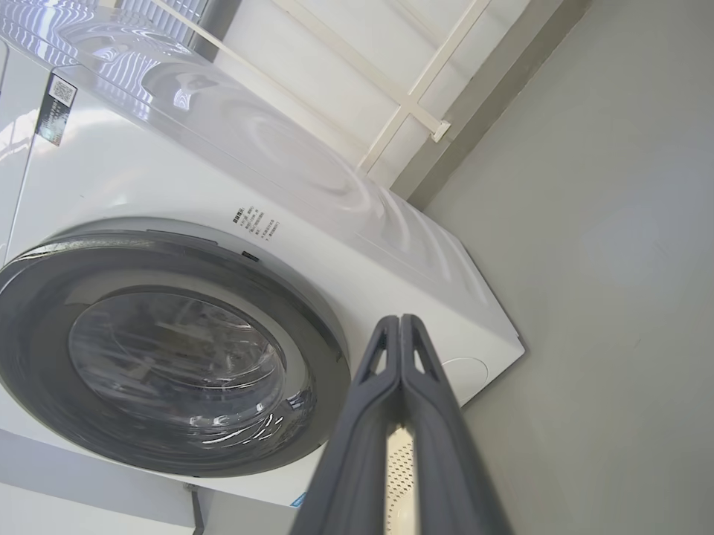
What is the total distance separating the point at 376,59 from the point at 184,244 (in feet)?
2.898

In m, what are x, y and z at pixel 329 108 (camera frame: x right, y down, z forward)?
(-0.080, -0.465, 1.076)

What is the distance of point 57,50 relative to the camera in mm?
318

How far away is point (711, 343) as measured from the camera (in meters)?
0.352

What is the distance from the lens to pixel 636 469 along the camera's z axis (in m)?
0.364

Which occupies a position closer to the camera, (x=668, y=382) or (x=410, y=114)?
(x=668, y=382)

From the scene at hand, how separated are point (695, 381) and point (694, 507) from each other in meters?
0.121

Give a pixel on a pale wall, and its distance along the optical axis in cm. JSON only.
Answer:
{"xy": [328, 57], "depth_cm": 101.5}

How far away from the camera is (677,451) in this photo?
0.339 meters

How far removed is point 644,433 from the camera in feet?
1.222

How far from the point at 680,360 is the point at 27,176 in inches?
26.60

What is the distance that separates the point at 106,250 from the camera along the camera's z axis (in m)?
0.352

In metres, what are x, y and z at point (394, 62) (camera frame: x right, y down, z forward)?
(0.104, -0.574, 1.015)

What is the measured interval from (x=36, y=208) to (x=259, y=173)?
7.99 inches

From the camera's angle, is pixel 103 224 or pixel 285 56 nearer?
pixel 103 224

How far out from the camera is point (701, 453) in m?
0.321

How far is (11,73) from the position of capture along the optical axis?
0.965 feet
